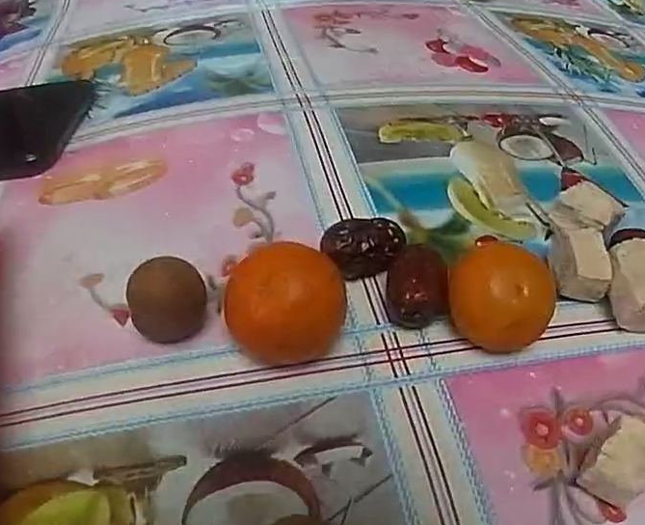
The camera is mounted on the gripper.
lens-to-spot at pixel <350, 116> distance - 26.0 cm.
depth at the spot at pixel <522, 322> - 15.4 cm.
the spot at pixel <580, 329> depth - 17.6 cm.
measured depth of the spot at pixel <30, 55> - 34.2 cm.
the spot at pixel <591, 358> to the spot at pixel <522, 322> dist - 3.4 cm.
